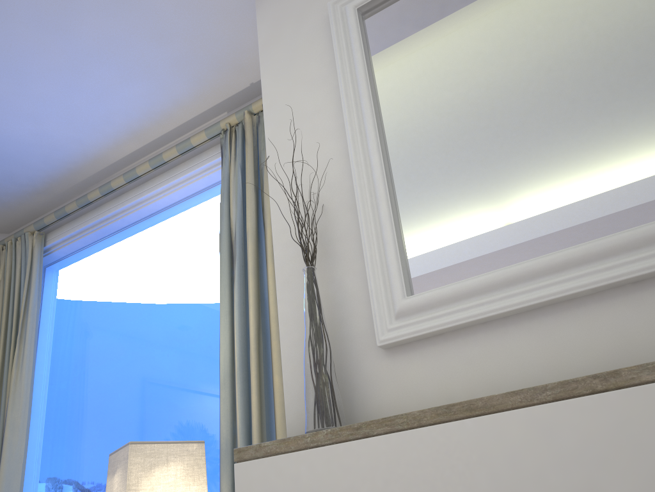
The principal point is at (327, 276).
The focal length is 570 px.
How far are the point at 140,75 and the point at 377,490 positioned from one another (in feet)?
5.53

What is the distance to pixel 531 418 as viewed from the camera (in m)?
0.85

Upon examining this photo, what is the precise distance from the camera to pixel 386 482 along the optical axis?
37.0 inches

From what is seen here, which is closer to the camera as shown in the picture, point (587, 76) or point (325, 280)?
point (587, 76)

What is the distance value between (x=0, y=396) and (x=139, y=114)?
133 cm

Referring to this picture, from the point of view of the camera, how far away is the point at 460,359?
104 cm

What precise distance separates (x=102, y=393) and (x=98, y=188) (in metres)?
0.85

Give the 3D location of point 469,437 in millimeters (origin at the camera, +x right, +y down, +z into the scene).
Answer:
(223, 253, 889)

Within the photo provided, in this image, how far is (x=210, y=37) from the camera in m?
1.89

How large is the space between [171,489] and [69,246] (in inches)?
65.2

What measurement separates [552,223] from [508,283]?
137 mm

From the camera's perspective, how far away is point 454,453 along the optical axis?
0.89 meters

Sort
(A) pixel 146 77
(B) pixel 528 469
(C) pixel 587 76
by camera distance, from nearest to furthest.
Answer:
(B) pixel 528 469 → (C) pixel 587 76 → (A) pixel 146 77

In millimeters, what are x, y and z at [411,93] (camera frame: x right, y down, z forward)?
(189, -411, 1272)

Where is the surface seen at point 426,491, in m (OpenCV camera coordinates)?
(0.16, 0.34, 0.90)

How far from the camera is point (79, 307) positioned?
2.50 meters

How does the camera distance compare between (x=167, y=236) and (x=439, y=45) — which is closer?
(x=439, y=45)

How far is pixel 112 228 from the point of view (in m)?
2.51

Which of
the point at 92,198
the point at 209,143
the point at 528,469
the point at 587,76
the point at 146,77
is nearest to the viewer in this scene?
the point at 528,469

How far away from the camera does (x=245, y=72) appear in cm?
205

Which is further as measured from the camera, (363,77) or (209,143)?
(209,143)

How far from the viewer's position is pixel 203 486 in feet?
4.52

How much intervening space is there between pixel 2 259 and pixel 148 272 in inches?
34.4
